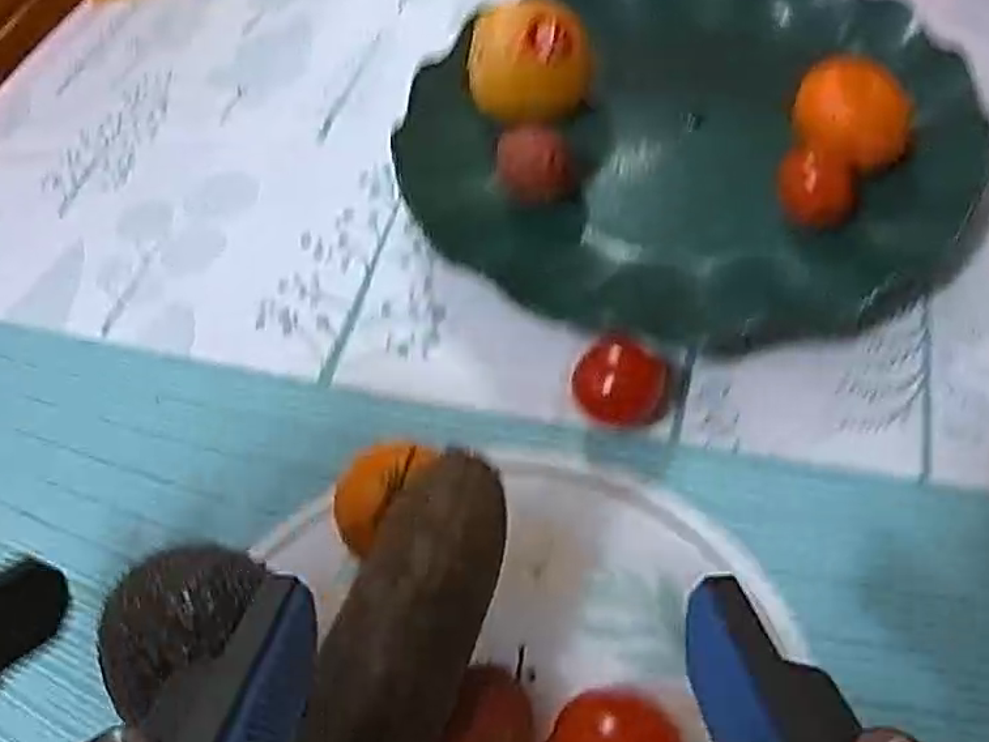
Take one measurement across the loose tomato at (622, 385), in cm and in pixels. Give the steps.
True size: about 2.7 cm
Edges: (602, 426), (643, 345)
Size in pixels = sqrt((643 - 602)^2 + (426 - 345)^2) = 91 px
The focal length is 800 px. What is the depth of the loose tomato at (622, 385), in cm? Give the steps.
Distance from the camera = focal length * true size / size in pixels = 800 * 2.7 / 91 = 23.7 cm
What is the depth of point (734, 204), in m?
0.284
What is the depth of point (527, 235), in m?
0.293
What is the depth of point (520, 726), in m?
0.190
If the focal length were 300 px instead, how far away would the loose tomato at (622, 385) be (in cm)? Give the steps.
Distance from the camera = focal length * true size / size in pixels = 300 * 2.7 / 91 = 8.9 cm
